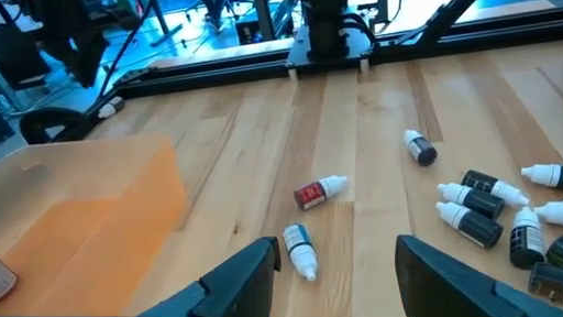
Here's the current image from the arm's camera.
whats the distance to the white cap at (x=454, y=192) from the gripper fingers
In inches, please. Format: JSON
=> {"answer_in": 7.8}
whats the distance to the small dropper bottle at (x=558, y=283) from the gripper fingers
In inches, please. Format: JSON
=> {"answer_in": 6.6}
